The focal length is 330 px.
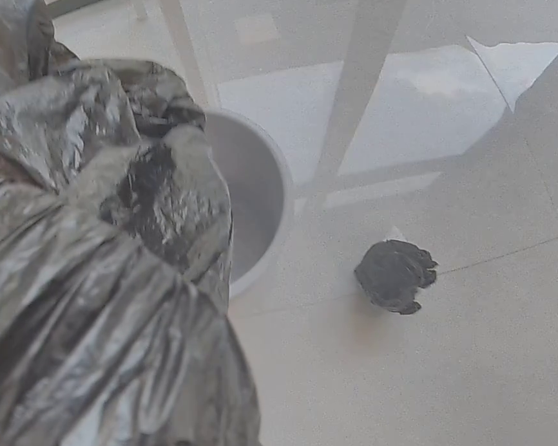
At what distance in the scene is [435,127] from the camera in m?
0.642

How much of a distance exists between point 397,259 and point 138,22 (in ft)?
2.612

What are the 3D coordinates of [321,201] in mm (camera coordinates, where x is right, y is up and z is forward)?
(74, 38, 588)

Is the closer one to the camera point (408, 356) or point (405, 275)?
point (405, 275)

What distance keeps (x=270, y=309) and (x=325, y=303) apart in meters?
0.089

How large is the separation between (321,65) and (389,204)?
1.060 ft

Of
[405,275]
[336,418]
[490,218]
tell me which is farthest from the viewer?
[490,218]

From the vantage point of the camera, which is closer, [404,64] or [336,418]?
[336,418]

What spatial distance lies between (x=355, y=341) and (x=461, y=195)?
1.068ft

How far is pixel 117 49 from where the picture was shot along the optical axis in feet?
2.247

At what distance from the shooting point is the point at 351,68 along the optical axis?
0.676 metres

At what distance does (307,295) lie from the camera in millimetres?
545

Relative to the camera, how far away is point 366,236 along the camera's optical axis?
0.573 m

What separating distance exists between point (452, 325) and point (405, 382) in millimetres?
122

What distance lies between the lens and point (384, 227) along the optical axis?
0.577 metres

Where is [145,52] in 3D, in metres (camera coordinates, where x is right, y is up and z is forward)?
(-0.295, 0.406, 0.682)

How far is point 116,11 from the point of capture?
2.377 ft

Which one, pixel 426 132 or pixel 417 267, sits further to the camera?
pixel 426 132

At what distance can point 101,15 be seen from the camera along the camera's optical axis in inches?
28.37

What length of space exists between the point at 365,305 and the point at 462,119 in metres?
0.426

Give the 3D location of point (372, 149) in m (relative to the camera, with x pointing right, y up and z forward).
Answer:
(0.175, 0.134, 0.620)

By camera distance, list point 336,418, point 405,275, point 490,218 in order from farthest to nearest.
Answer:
point 490,218 → point 336,418 → point 405,275

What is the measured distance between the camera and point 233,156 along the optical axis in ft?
1.381
